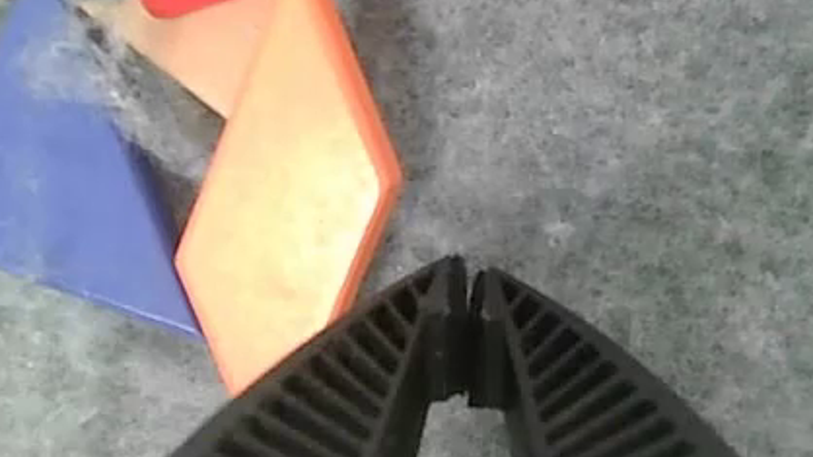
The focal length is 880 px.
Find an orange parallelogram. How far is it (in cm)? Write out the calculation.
Pixel: (304, 179)
Endpoints: (226, 383), (353, 52)
Span in pixels = √((353 − 226)² + (383 − 52)²) = 355 px
Actual span ≈ 5.1 cm
Depth = focal length × actual span ÷ span in pixels = 880 × 5.1 ÷ 355 = 12.6 cm
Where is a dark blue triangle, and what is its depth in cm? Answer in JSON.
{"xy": [39, 193], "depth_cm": 13.3}
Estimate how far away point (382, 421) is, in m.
0.096
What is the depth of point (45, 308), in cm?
13.9
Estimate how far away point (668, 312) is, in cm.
13.8
